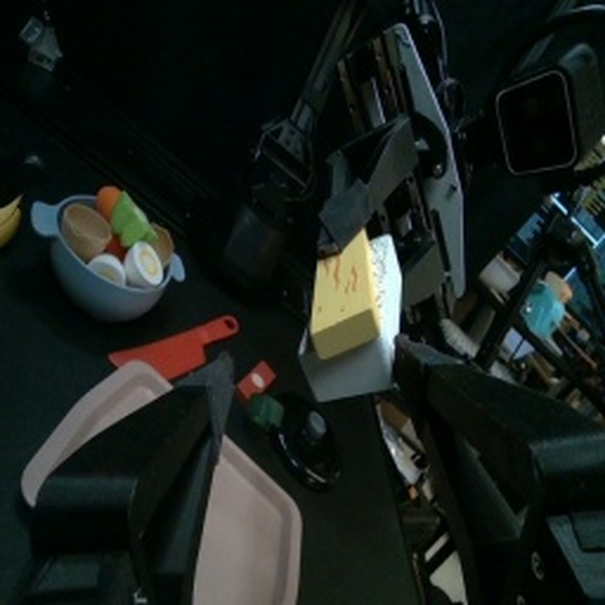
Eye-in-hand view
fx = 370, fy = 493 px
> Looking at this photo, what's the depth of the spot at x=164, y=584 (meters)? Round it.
0.10 meters
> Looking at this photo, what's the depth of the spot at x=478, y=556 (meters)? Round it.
0.10 meters
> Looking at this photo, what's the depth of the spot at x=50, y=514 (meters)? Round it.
0.07 meters
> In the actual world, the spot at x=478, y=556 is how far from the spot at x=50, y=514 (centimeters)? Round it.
10 centimeters
